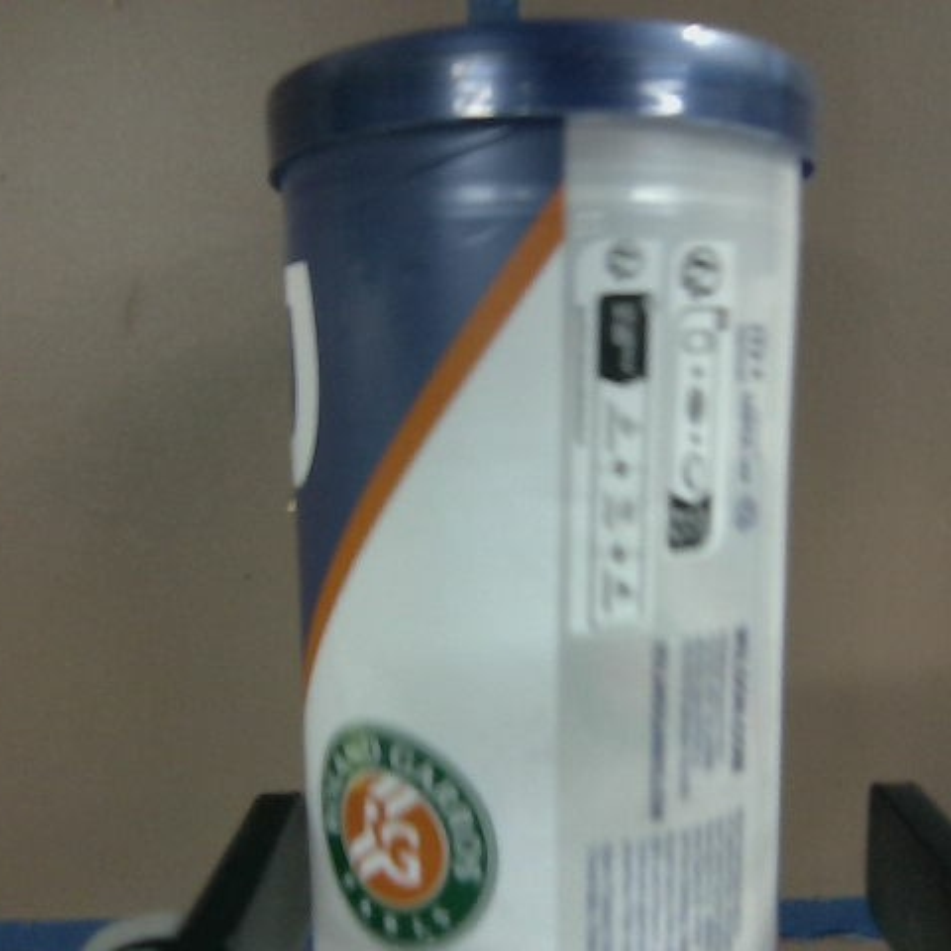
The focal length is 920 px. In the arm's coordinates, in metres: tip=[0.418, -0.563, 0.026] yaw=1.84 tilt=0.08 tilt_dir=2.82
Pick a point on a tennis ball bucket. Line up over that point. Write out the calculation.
Tennis ball bucket: pixel (549, 496)
Going straight down, the gripper lands at: (566, 757)
Offset right in the image ~ -0.009 m
Offset up in the image ~ 0.058 m
Image right, in the arm's axes = (cos(yaw), sin(yaw)) = (cos(1.84), sin(1.84)) = (-0.266, 0.964)
Image up, in the arm's axes = (-sin(yaw), cos(yaw)) = (-0.964, -0.266)
Move = offset right * image right + offset up * image up = -0.009 * (-0.266, 0.964) + 0.058 * (-0.964, -0.266) = (-0.054, -0.024) m
Target = tip + move = (0.418, -0.563) + (-0.054, -0.024) = (0.364, -0.587) m
Length of the move = sqrt((-0.054)**2 + (-0.024)**2) = 0.059 m
Lined up before moving (within 0.02 m)? 0.059 >= 0.02, so no
